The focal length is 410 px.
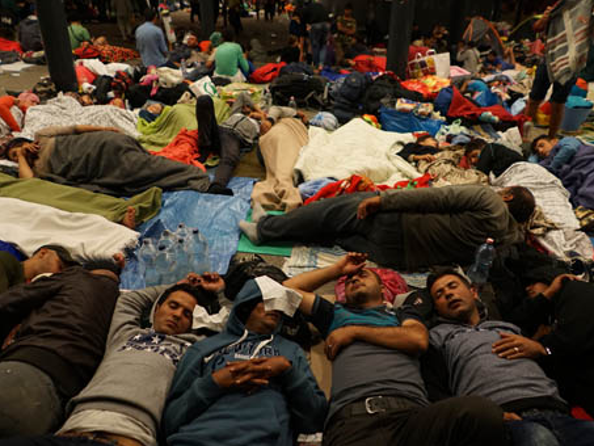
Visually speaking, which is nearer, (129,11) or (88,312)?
(88,312)

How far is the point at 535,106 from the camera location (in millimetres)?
5404

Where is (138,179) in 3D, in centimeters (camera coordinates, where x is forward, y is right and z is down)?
(372, -143, -40)

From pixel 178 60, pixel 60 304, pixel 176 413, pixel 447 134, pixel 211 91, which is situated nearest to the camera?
pixel 176 413

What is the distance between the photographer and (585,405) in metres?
1.90

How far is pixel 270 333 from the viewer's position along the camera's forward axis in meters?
2.08

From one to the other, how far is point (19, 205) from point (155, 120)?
260 cm

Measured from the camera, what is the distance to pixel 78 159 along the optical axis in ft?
12.2

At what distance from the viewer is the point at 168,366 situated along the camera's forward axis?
1944 millimetres

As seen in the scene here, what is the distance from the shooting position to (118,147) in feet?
12.4

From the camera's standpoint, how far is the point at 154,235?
3226 millimetres

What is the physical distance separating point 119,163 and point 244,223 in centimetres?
137

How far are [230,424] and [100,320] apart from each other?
944mm

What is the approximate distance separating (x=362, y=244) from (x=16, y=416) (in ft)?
7.25

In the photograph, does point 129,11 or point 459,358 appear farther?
point 129,11

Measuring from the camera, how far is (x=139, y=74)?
7016 mm

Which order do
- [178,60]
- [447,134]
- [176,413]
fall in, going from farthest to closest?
[178,60] > [447,134] > [176,413]

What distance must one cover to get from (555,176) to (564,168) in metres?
0.12

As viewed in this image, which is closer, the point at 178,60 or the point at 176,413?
the point at 176,413

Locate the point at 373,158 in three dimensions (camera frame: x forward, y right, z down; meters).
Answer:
(4.07, 0.77, -0.66)

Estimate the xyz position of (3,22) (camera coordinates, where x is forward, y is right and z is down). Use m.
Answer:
(11.75, -8.41, -5.75)

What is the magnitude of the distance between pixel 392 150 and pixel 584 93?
3.83 metres

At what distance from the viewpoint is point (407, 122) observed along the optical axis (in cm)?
528
